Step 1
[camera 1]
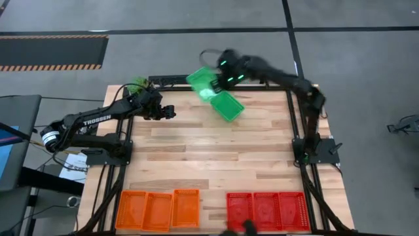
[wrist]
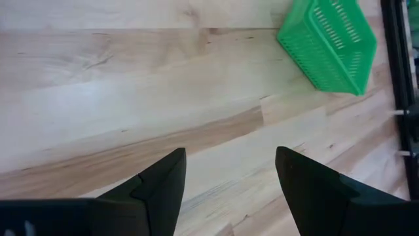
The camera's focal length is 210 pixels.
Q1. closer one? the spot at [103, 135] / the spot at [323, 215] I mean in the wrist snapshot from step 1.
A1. The spot at [323, 215].

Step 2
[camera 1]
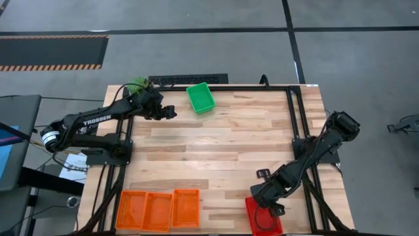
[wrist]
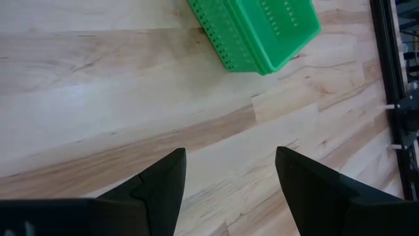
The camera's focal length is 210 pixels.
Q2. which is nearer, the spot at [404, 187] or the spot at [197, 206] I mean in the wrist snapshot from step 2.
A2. The spot at [197, 206].

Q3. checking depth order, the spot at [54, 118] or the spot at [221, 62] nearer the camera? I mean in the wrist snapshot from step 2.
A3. The spot at [54, 118].

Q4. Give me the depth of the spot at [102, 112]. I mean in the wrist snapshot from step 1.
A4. ~18.1cm.

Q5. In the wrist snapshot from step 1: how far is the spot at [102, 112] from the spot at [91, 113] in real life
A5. ~0.9cm.

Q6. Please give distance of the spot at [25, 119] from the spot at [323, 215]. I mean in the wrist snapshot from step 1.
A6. ~19.5cm.

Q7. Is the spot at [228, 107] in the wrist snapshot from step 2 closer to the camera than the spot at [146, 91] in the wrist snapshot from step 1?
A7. Nope.

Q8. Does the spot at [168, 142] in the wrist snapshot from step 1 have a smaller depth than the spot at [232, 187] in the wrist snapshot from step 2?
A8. Yep.

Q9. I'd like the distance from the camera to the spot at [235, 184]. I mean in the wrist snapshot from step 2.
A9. ~25.8cm.

